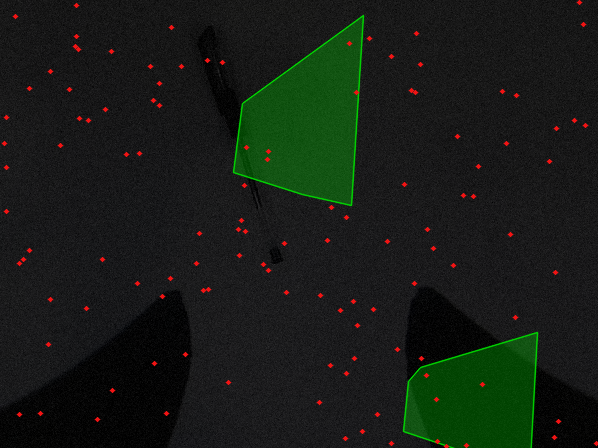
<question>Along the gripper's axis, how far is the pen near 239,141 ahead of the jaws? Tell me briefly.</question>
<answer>Approximately 177 mm.</answer>
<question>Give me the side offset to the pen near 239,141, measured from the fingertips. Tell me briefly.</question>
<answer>32 mm left, more or less.</answer>
